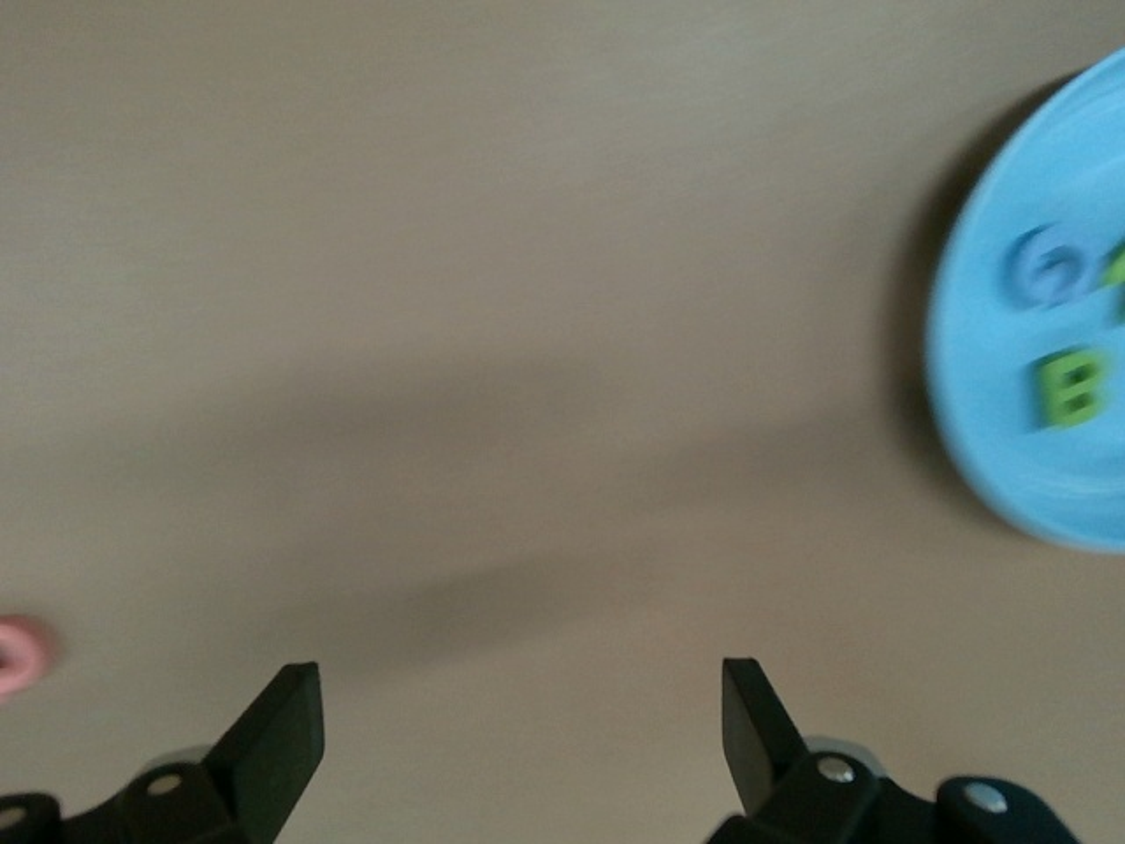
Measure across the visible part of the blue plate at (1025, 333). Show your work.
True span ≈ 15.4 cm
Edge pixels: (1025, 123), (1025, 530)
Span in the image = 530 − 123 = 407 px
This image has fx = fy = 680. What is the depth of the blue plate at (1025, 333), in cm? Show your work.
Distance from the camera = focal length × true span ÷ span in the image = 680 × 15.4 ÷ 407 = 25.7 cm
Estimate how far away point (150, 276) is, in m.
0.252
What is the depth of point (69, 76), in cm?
23.4
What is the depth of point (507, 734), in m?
0.312
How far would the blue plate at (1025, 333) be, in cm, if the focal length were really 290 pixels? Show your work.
Distance from the camera = focal length × true span ÷ span in the image = 290 × 15.4 ÷ 407 = 11.0 cm
